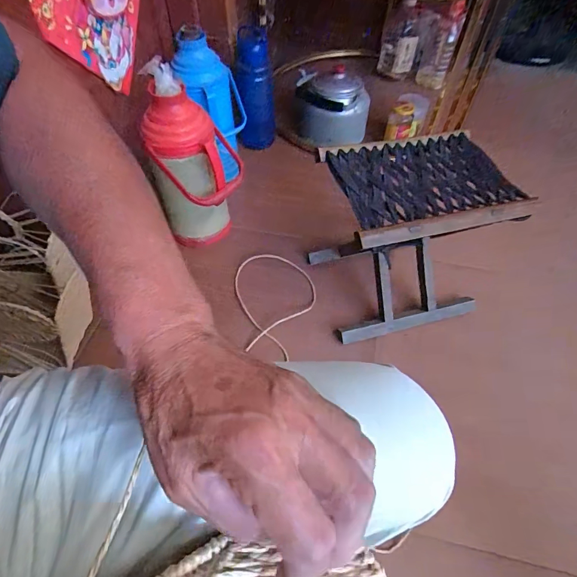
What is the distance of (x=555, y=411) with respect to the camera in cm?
73.7

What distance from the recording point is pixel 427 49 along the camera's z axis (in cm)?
142.9

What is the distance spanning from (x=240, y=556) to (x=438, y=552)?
1.662 feet

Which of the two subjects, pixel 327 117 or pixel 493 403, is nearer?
pixel 493 403

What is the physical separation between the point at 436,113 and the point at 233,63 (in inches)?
24.23

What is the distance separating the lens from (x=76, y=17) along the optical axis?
0.678 meters

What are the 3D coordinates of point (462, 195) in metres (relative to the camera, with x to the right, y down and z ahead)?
(0.292, -0.157, 0.636)

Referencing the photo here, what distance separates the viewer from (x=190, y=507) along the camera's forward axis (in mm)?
186

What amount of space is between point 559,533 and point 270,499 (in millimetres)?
678

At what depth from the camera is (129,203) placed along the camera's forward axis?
0.245 metres

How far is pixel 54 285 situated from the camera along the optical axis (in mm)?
707

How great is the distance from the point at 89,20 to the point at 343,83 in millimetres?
678

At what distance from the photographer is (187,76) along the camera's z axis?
34.08 inches

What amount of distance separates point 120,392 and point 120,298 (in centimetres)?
10.9

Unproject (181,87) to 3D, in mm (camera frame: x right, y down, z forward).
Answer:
(-203, -380, 714)

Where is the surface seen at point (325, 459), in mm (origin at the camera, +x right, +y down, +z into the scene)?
(17, 81, 179)

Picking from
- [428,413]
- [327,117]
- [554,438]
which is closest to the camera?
[428,413]

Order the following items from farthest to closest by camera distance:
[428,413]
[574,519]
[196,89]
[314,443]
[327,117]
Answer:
[327,117] → [196,89] → [574,519] → [428,413] → [314,443]

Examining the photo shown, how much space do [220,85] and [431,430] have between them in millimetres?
909

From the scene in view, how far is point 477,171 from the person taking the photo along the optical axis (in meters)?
0.671

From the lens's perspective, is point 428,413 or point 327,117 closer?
point 428,413

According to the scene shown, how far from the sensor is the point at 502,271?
89.5 centimetres

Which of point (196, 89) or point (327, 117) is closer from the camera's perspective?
point (196, 89)
